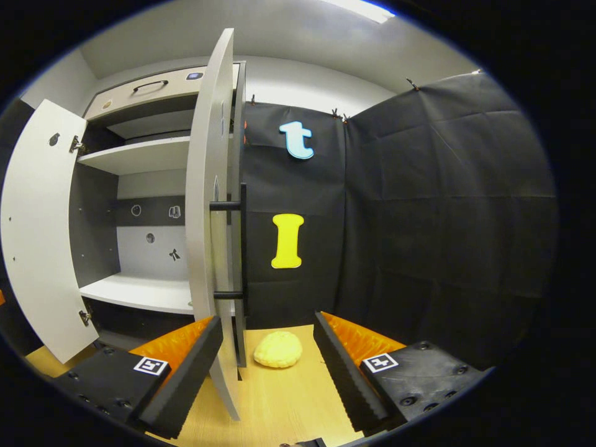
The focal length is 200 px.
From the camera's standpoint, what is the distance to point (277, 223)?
100.5cm

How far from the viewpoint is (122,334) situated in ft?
1.24

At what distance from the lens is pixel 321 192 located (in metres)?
1.06

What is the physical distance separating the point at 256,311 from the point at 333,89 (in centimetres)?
190.6

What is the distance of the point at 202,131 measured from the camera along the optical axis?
136mm

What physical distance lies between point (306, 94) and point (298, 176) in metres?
0.81

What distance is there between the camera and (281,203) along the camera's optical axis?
1010mm

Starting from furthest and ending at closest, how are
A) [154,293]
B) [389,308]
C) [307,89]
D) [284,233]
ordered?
[307,89] → [284,233] → [389,308] → [154,293]

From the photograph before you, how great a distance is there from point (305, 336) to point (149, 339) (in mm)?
674

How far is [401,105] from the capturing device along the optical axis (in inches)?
28.37

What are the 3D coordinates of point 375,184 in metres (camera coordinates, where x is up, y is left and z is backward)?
(0.217, -0.395, -0.921)

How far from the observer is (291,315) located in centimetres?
103.4

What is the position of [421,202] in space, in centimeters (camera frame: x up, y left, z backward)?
(9.9, -52.0, -70.2)

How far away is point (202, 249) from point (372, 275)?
0.92m

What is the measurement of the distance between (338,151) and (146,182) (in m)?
1.00

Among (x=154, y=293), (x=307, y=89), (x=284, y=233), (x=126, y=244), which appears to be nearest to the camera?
(x=154, y=293)

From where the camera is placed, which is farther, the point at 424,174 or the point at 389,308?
the point at 389,308

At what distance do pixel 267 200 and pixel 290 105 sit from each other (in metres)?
0.78

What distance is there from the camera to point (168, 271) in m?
0.57

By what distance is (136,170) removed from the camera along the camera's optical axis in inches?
19.61

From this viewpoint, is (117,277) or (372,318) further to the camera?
(372,318)

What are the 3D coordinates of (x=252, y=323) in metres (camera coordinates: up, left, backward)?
(-0.645, 0.237, -0.973)

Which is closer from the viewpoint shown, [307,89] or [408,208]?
[408,208]
